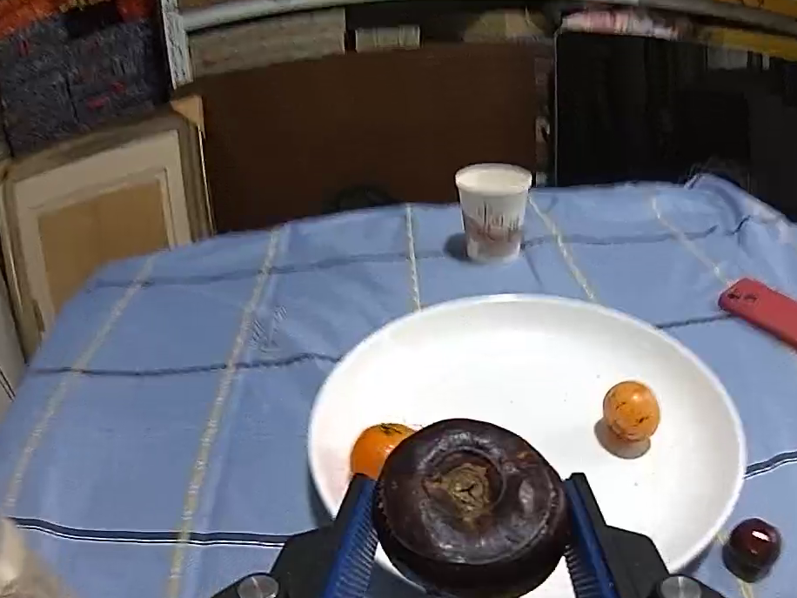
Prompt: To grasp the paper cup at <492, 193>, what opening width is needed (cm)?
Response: 5.9

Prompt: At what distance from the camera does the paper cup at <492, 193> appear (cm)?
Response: 47.1

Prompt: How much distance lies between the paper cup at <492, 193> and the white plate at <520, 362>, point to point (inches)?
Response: 6.9

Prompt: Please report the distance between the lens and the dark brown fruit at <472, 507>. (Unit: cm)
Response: 10.2

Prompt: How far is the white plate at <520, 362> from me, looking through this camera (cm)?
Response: 38.7

